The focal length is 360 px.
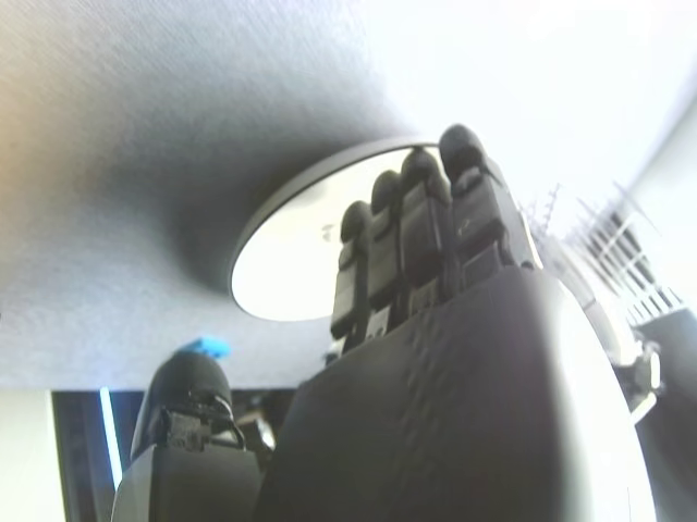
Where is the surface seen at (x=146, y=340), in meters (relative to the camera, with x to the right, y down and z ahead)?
(-0.175, 0.049, 0.276)

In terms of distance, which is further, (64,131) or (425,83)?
(425,83)

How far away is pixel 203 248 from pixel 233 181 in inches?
2.16

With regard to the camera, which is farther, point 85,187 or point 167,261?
point 167,261

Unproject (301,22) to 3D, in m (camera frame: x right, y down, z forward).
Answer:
(-0.027, -0.094, 0.131)

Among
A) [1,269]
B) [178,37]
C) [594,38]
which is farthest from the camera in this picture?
[594,38]

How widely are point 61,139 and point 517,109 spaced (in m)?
0.242

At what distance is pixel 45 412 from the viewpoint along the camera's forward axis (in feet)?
1.485

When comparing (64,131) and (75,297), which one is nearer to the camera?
(64,131)

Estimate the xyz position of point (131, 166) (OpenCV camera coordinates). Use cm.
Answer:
(-10.1, -4.7, 14.9)

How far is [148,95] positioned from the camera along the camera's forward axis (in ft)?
0.422

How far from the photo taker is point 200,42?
122 mm

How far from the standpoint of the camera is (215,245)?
216 mm

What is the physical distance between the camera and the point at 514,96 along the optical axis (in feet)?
0.728

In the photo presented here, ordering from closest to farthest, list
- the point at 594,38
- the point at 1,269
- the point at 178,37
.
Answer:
the point at 178,37, the point at 1,269, the point at 594,38

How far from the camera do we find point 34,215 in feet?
0.483

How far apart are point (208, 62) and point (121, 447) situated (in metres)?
0.581

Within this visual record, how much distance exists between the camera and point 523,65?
203 mm

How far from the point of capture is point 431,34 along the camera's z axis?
0.160 meters

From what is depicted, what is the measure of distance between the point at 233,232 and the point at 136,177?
64 mm

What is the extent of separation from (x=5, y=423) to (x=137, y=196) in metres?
0.471

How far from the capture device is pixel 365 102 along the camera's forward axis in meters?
0.175

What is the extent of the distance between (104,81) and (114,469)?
0.556m
